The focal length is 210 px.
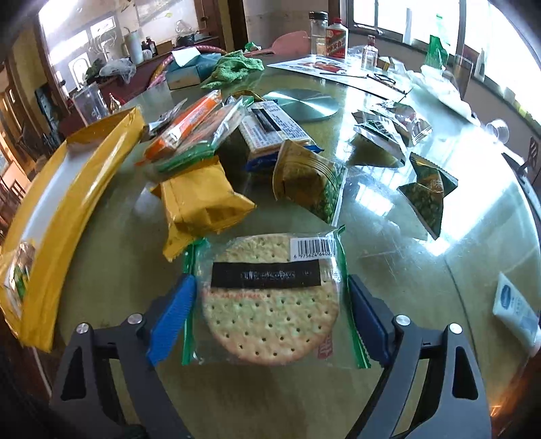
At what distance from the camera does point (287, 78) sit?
34.0 centimetres

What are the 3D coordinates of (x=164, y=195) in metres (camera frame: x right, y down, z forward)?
(-0.071, -0.019, 0.130)

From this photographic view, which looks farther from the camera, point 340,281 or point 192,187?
point 192,187

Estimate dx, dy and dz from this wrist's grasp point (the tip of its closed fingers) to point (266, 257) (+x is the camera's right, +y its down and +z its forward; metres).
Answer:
(-0.002, -0.018, -0.017)

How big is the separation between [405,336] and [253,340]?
68 mm

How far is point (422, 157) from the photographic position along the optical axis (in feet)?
0.446

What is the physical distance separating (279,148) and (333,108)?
0.159m

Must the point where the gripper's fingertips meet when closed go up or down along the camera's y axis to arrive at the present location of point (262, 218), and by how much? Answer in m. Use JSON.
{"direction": "up", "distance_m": 0.040}

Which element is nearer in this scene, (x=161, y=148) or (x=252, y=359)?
(x=252, y=359)

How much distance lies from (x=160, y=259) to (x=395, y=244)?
0.688ft

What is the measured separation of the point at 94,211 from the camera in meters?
0.210

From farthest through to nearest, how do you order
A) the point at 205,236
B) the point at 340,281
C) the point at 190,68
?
the point at 190,68 > the point at 205,236 > the point at 340,281

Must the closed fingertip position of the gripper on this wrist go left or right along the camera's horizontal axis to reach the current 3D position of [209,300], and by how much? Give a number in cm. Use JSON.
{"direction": "left", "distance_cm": 3.2}

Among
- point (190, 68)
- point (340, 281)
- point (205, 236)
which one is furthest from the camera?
point (190, 68)

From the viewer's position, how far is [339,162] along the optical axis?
7.71 inches

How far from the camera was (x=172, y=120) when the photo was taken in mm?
205

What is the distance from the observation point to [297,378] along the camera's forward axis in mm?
111

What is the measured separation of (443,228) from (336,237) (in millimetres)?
145

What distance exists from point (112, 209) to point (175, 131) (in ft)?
0.440

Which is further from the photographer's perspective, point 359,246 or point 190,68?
point 190,68

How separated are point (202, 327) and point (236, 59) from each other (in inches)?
18.34

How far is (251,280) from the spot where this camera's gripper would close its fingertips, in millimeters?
27

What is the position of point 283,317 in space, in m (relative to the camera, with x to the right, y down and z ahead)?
(0.007, 0.046, 0.094)

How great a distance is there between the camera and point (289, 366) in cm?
11.6

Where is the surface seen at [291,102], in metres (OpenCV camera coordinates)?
(0.034, -0.174, 0.265)

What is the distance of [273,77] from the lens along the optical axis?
0.344 m

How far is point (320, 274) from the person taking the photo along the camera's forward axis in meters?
0.105
